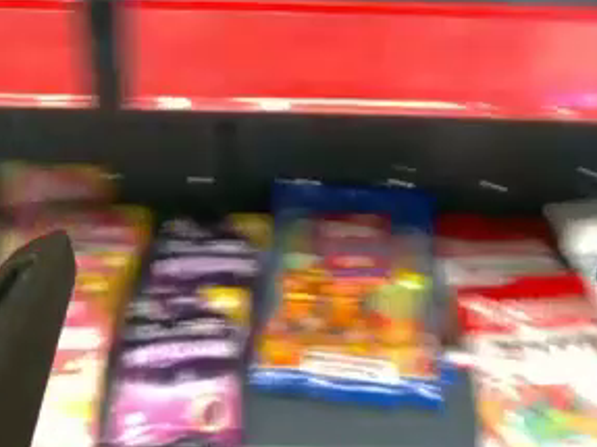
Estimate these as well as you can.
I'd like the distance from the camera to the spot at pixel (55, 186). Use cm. 70.5 centimeters
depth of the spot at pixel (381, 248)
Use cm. 64.7 centimeters
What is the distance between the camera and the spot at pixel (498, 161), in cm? 70.0 centimeters
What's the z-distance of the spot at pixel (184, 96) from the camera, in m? 0.258 meters
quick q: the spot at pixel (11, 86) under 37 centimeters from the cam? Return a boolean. True
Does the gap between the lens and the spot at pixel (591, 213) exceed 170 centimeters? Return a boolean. False
